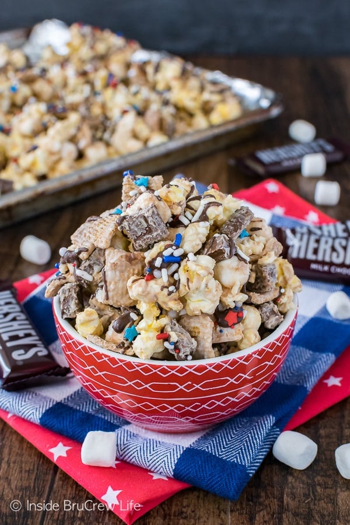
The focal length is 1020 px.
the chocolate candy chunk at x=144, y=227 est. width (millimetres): 16
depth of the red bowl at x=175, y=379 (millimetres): 410
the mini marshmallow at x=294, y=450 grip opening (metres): 0.015
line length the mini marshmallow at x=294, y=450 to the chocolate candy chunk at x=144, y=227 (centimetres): 11.7
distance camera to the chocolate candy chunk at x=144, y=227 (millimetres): 409
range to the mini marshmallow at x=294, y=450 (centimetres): 43.7
